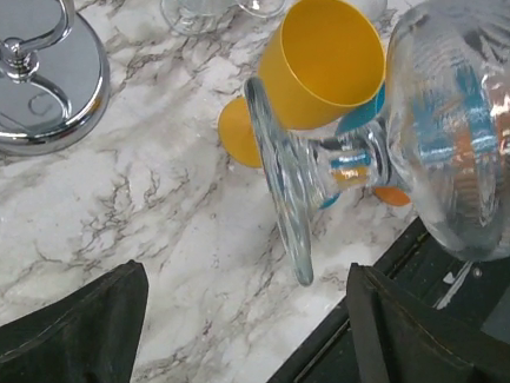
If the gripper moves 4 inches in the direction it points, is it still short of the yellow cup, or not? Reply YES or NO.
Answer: YES.
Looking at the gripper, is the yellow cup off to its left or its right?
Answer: Right.
